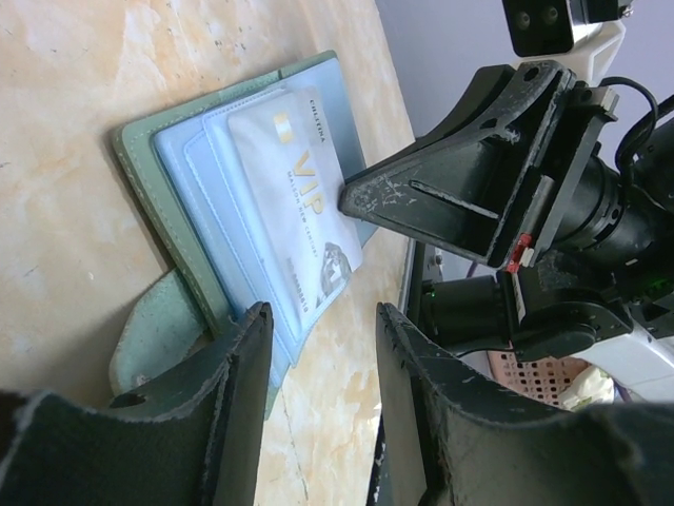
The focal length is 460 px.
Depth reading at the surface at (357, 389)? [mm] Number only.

251

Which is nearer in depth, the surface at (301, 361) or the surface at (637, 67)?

surface at (301, 361)

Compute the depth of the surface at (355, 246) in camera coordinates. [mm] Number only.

226

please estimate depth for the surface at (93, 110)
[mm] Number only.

115

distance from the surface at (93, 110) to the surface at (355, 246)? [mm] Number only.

136

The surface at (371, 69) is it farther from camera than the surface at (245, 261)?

Yes.

